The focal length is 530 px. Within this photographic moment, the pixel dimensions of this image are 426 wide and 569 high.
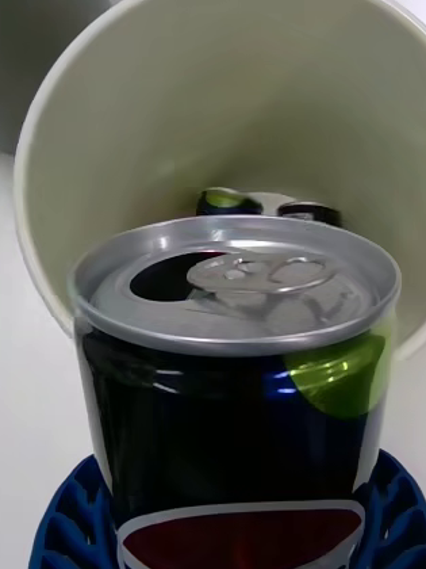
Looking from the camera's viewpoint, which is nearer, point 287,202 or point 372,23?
point 372,23

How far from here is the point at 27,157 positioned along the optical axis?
0.783 ft

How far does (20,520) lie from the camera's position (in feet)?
1.371

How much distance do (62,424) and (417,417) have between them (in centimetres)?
28.2

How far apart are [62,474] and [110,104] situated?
0.289 metres

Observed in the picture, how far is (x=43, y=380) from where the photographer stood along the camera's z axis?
0.445 m

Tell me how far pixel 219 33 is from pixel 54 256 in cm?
15.1

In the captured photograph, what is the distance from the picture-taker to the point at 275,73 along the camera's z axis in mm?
316

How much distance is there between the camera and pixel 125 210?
13.90 inches

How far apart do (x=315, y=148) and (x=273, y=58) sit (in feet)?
0.289

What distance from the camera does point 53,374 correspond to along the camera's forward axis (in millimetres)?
445

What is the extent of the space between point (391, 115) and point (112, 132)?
15.7cm

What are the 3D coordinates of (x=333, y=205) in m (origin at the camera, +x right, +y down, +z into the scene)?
(0.095, -0.063, 0.416)

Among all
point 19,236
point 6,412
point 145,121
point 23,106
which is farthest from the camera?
point 6,412

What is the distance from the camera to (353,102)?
0.309 meters

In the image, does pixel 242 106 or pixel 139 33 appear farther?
pixel 242 106

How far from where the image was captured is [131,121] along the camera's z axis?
0.314 meters

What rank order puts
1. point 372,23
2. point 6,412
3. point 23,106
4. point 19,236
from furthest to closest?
point 6,412, point 23,106, point 372,23, point 19,236

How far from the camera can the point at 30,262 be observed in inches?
8.98

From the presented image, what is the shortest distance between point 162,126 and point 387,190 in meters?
0.148

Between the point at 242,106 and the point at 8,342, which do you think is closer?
the point at 242,106

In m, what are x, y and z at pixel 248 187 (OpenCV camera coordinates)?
(0.030, -0.081, 0.446)

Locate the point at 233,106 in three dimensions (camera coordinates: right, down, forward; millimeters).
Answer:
(13, -117, 348)
